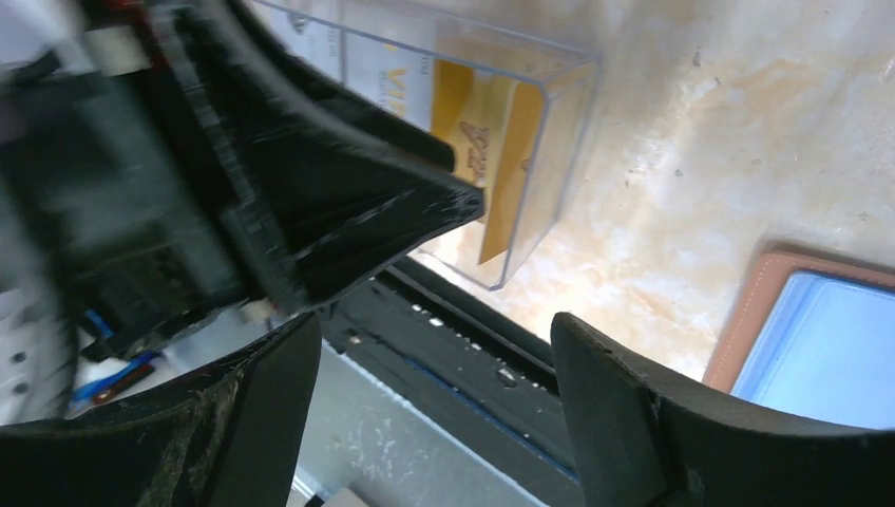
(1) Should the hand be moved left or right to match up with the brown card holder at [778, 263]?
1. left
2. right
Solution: 2.
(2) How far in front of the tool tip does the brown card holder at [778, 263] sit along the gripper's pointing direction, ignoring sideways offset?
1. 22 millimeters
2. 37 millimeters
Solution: 2.
